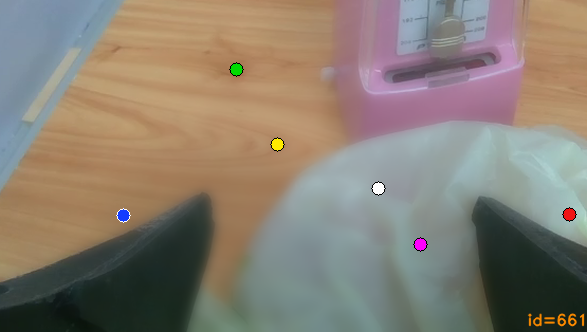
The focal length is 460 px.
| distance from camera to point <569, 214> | 0.135 m. |
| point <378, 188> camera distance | 0.169 m. |
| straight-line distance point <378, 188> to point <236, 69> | 0.179 m. |
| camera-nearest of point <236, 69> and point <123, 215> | Point <123, 215>. |
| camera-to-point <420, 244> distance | 0.148 m. |
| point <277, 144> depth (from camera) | 0.280 m. |
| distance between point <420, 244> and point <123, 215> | 0.185 m. |
